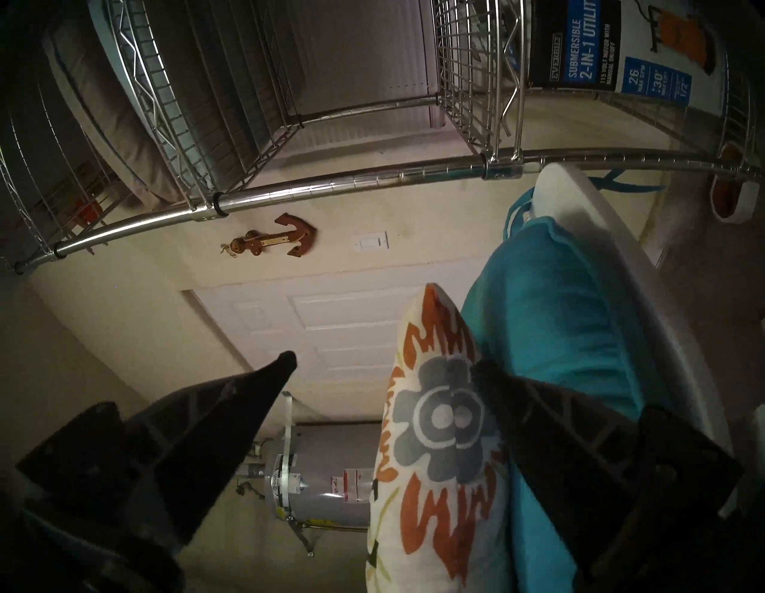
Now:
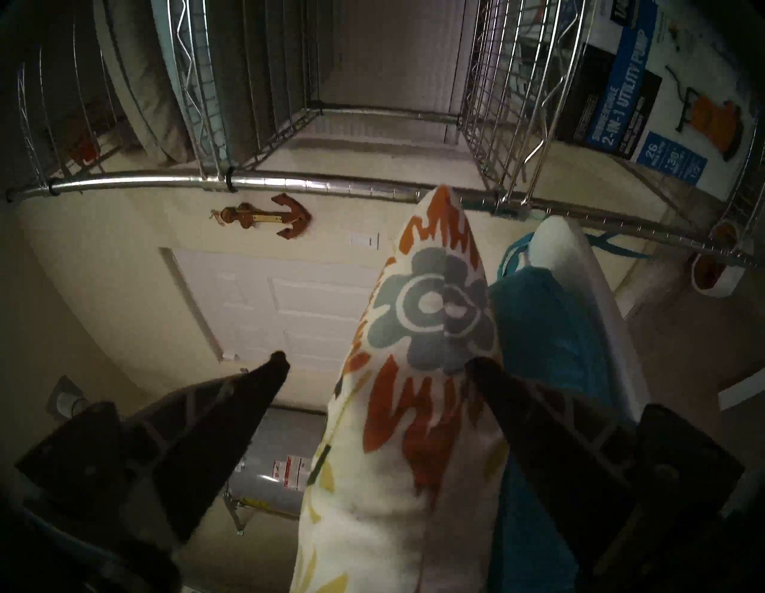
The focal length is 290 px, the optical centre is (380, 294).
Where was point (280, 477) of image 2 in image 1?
[340, 492]
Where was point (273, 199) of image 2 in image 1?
[276, 221]
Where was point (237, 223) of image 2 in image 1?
[247, 251]
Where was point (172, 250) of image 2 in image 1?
[193, 291]
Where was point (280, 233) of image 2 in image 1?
[290, 253]
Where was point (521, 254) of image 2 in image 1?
[525, 213]
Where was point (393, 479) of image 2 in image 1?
moved
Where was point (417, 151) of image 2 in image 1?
[405, 141]
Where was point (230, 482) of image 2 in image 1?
[291, 504]
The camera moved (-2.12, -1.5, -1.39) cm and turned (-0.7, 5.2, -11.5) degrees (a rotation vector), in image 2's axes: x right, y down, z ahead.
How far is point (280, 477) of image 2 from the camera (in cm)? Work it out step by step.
In image 1: (340, 492)
Lens distortion: too large to triangulate
Depth by eye ≈ 151.8 cm
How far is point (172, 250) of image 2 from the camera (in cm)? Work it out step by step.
In image 1: (193, 291)
Lens distortion: too large to triangulate
Depth by eye ≈ 115.3 cm
